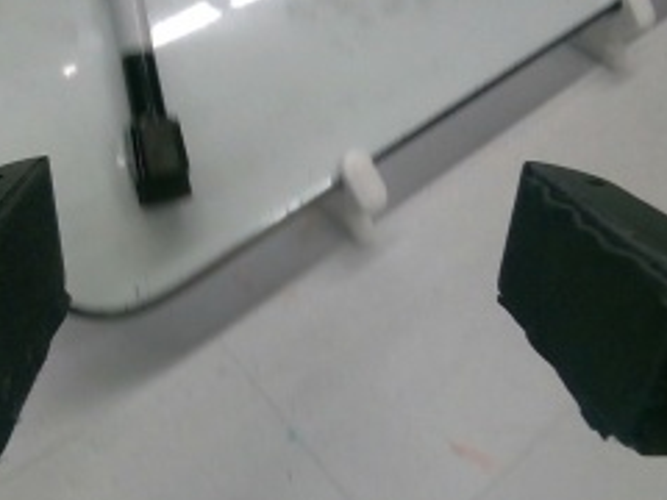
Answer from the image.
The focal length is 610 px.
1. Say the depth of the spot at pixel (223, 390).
20.1 cm
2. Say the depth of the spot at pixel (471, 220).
25.4 cm
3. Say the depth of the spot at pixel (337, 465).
19.3 cm
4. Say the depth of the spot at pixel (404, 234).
24.5 cm
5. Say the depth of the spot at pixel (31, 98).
16.2 cm
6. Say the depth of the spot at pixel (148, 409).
19.3 cm
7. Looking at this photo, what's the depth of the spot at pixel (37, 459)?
18.0 cm
